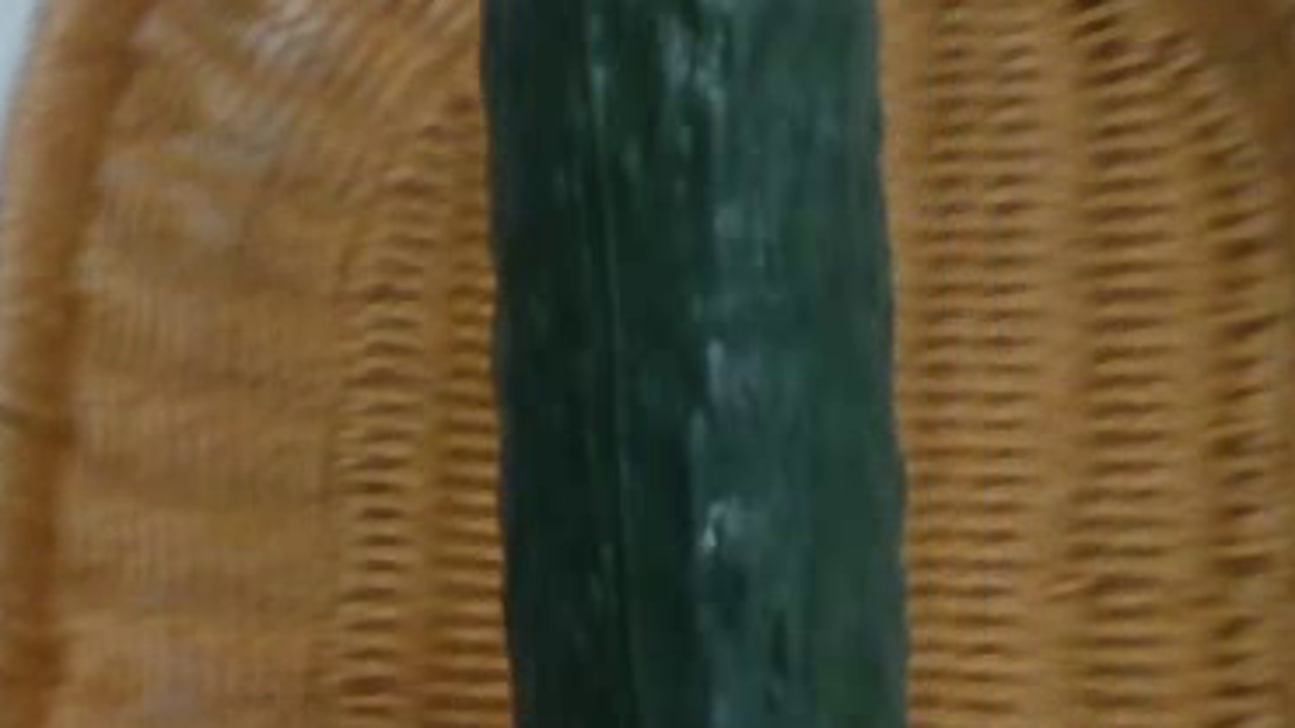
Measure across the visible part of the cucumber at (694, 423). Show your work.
Actual size ≈ 3.0 cm
Opposite edges: (501, 433), (893, 414)
Size in pixels = sqrt((893 - 501)^2 + (433 - 414)^2) = 392 px
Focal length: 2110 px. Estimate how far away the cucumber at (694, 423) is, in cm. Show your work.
Distance from the camera = focal length * actual size / size in pixels = 2110 * 3.0 / 392 = 16.1 cm
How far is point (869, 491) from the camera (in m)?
0.160
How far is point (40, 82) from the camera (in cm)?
38.5
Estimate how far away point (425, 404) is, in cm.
42.5
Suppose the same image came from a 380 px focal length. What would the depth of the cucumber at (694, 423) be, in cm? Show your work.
Distance from the camera = focal length * actual size / size in pixels = 380 * 3.0 / 392 = 2.9 cm
